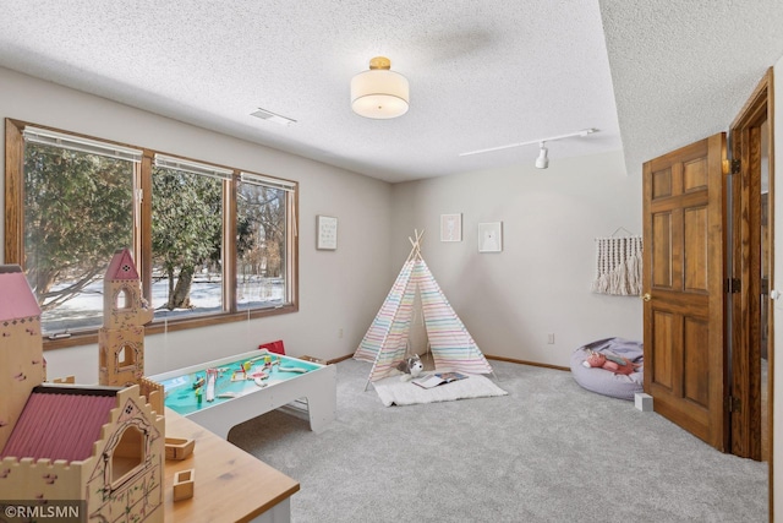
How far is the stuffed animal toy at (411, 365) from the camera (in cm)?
378.9
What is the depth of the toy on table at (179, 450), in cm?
96.9
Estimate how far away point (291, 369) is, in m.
2.873
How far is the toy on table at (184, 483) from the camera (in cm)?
81.4
